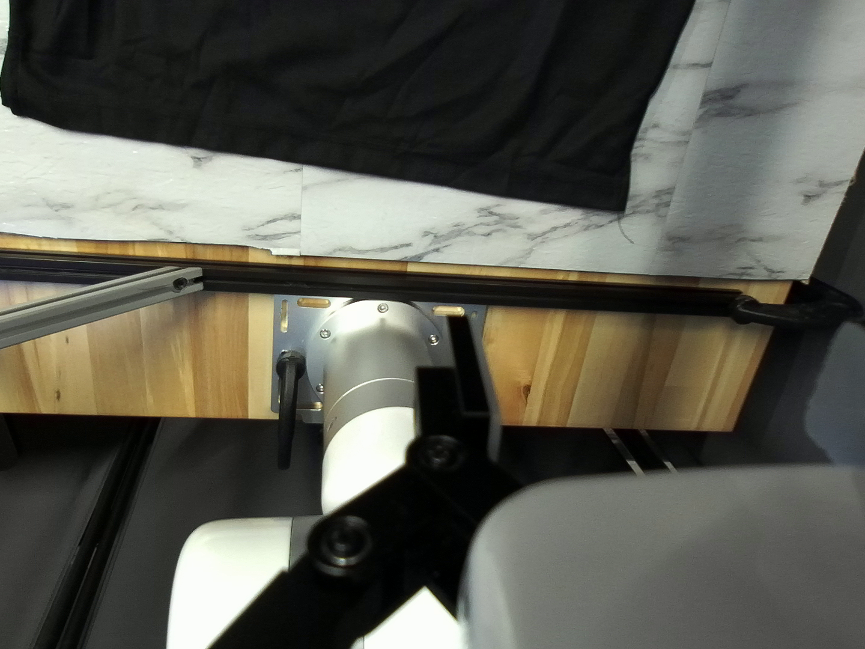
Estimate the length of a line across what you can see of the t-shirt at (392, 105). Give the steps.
Physical span ≈ 47.1 cm
Opposite edges: (5, 105), (646, 105)
Span in the image = 646 - 5 = 641 px
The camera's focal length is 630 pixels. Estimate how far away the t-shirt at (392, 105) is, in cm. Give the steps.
Distance from the camera = focal length · physical span / span in the image = 630 · 47.1 / 641 = 46.3 cm
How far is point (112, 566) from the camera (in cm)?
50.2
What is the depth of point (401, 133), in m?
0.48
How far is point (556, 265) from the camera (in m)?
0.55
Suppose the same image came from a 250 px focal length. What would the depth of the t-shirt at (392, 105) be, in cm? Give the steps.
Distance from the camera = focal length · physical span / span in the image = 250 · 47.1 / 641 = 18.4 cm
